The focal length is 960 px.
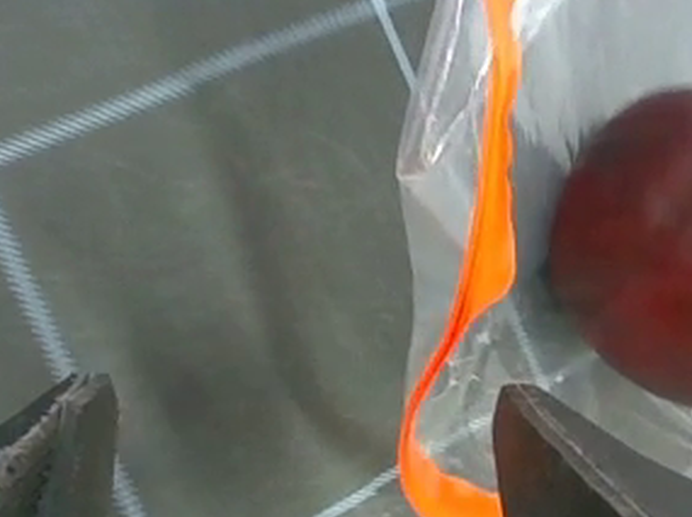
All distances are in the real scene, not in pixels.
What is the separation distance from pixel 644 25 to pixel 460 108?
6.6 cm

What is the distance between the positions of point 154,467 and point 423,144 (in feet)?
0.342

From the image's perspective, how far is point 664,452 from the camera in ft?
0.870

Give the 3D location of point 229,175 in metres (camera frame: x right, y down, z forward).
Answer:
(-0.028, -0.019, 0.227)

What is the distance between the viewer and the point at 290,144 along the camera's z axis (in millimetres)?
233

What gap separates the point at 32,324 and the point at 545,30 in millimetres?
155

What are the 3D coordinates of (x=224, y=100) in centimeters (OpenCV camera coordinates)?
(-2.9, -3.7, 22.8)

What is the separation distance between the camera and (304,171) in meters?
0.234

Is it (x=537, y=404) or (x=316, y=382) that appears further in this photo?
(x=316, y=382)

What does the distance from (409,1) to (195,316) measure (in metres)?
0.099

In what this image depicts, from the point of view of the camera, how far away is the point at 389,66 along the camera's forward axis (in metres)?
0.245

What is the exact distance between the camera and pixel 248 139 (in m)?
0.229

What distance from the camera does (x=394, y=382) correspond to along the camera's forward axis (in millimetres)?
237

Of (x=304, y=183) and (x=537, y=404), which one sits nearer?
(x=537, y=404)

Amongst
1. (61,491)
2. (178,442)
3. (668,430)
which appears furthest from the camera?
(668,430)

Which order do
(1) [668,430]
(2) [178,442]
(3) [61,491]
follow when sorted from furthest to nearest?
(1) [668,430] > (2) [178,442] > (3) [61,491]

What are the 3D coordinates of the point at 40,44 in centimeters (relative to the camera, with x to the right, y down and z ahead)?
(-6.9, -4.8, 21.3)

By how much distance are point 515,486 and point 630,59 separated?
0.172 m

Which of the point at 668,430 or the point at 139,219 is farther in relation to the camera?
the point at 668,430

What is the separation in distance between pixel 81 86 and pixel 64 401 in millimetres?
106

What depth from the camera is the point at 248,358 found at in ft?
0.736

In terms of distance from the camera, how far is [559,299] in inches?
9.64

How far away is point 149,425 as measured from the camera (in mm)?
214
